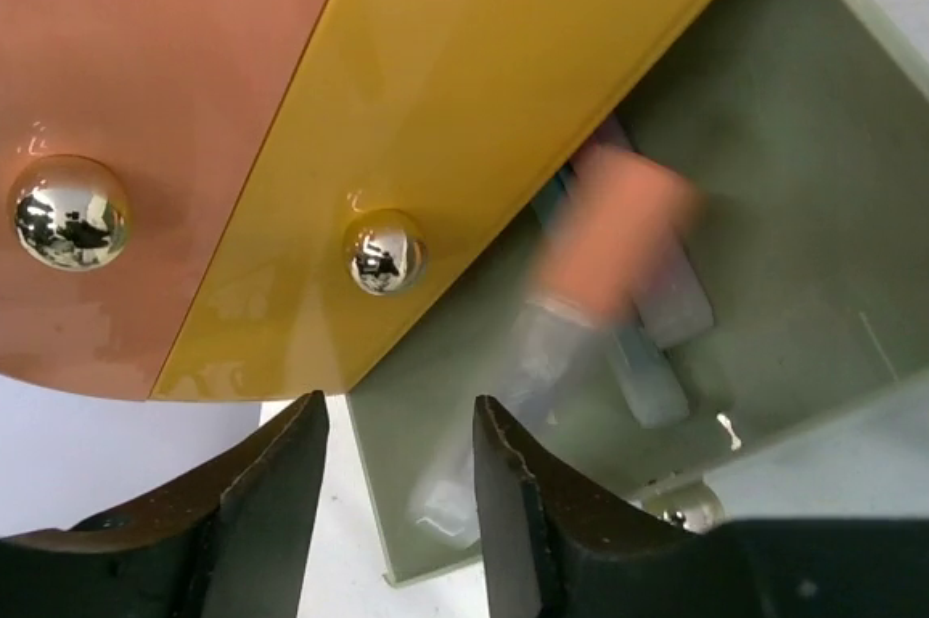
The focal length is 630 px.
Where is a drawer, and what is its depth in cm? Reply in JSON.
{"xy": [145, 63], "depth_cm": 11.1}
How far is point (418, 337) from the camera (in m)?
0.28
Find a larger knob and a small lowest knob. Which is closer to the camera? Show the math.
Larger knob: pixel (66, 199), depth ~ 12.0 cm
Small lowest knob: pixel (384, 243), depth ~ 16.1 cm
Depths: 12.0 < 16.1
Closer: larger knob
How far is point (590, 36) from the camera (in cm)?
13.3
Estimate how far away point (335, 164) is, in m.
0.14
